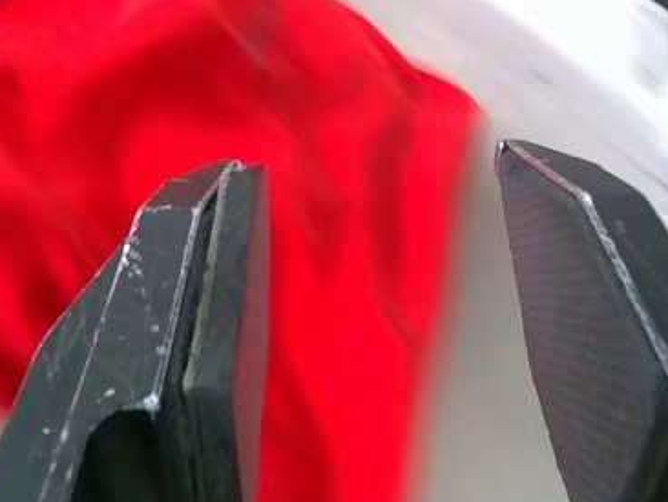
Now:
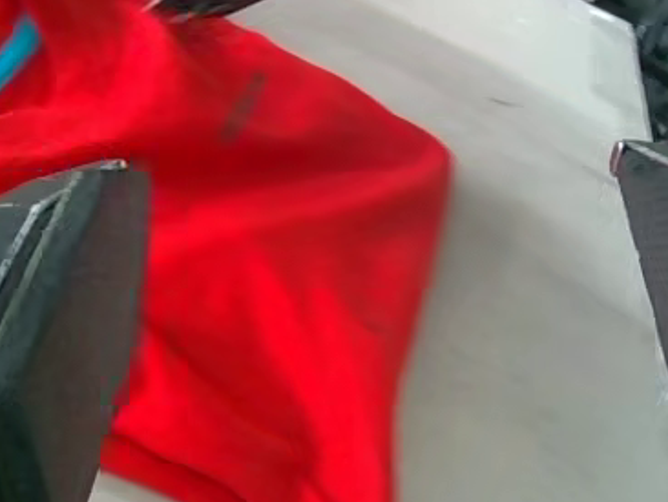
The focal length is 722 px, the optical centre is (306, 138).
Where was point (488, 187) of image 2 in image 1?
hidden
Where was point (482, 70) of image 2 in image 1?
[525, 41]
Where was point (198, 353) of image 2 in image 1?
hidden
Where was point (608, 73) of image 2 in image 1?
[653, 65]
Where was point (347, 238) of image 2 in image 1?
[369, 207]
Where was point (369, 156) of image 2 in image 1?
[400, 116]
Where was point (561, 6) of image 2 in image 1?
out of view
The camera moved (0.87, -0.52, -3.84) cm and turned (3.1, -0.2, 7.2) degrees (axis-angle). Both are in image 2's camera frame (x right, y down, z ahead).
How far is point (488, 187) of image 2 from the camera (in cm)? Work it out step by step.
In image 1: hidden, so can't triangulate
Depth by eye ≈ 34.0 cm
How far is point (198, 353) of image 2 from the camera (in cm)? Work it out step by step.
In image 1: hidden, so can't triangulate
Depth by eye ≈ 19.8 cm
